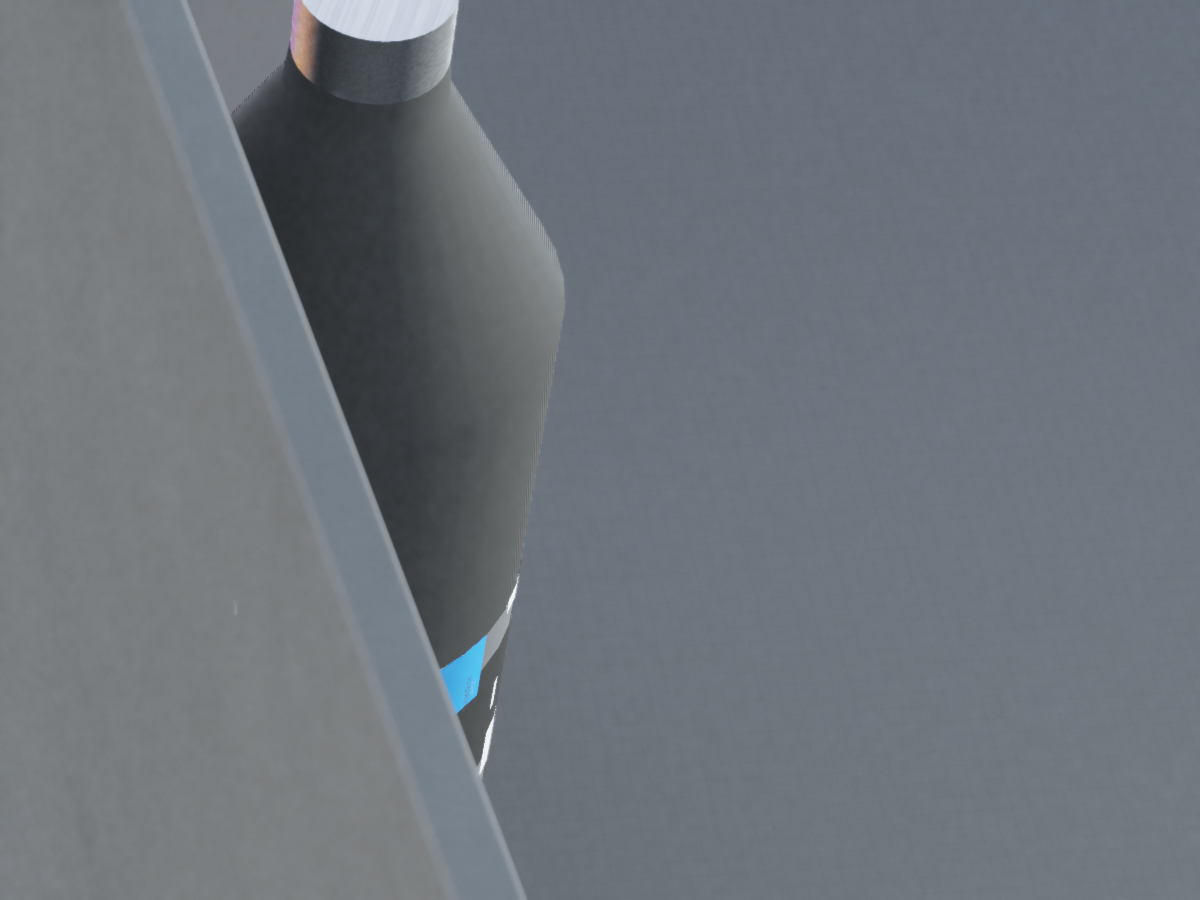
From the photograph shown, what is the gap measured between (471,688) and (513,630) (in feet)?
3.48

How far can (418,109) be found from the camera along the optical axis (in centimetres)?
77.5

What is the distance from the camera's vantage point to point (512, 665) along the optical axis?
192.6cm

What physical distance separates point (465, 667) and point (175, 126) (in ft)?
1.28

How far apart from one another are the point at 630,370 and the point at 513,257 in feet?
4.11

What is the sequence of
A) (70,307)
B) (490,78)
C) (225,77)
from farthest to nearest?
1. (490,78)
2. (225,77)
3. (70,307)

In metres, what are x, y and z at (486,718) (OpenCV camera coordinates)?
(-0.025, 0.058, 0.904)

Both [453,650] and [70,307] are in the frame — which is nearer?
[70,307]

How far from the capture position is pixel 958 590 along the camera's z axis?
1.99 metres

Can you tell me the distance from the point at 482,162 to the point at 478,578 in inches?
3.77

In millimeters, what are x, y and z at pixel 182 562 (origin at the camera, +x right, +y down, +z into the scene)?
(-52, 14, 522)

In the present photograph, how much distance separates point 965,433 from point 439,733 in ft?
5.36

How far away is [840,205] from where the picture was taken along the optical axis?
2.15 metres

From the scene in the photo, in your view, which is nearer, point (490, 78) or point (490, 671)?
point (490, 671)

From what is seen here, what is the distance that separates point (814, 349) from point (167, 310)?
1585mm

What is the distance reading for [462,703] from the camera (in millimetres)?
882

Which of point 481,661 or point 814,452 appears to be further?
point 814,452

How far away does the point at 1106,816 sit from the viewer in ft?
6.27

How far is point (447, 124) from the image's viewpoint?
785 millimetres

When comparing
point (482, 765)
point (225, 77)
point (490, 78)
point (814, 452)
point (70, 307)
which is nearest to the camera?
point (70, 307)

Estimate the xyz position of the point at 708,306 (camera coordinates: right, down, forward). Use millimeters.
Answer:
(54, -72, 2094)

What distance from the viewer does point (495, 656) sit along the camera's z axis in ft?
2.91

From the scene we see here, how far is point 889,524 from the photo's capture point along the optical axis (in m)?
2.01
